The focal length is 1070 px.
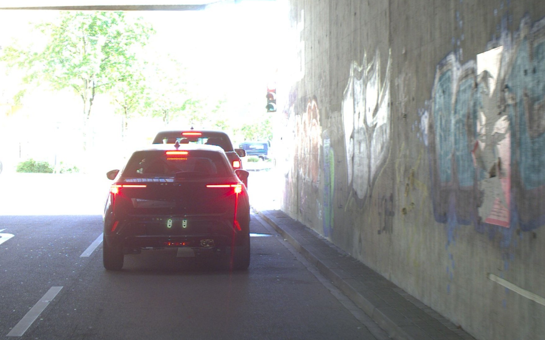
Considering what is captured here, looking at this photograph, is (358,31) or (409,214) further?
(358,31)

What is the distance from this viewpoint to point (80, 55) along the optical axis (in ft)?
206

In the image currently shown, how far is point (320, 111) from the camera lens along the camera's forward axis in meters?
18.0

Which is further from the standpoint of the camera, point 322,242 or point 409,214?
point 322,242

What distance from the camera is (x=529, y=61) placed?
6.74 metres

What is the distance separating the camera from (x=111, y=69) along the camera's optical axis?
2539 inches

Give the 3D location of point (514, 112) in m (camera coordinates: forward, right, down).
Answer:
(7.07, 1.59, -0.38)

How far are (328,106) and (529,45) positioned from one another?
33.4ft

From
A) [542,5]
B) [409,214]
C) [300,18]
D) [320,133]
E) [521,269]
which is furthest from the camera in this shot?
[300,18]

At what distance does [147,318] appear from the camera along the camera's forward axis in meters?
9.51

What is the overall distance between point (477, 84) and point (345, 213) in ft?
23.8

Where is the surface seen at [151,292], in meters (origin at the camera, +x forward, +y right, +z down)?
(11.26, -1.27, 1.28)

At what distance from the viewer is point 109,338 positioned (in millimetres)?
8603

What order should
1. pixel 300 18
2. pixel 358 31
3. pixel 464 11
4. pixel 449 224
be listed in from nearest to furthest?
pixel 464 11
pixel 449 224
pixel 358 31
pixel 300 18

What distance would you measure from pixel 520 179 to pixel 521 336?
101cm

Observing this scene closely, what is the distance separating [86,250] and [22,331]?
6558 millimetres

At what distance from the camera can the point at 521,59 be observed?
6.92m

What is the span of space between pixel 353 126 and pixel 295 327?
5.71 m

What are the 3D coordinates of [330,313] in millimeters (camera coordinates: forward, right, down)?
(10015, 544, 1328)

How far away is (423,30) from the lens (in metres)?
9.95

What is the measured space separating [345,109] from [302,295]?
4592mm

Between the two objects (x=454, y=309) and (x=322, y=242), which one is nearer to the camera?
(x=454, y=309)

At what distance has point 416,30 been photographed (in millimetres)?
10224
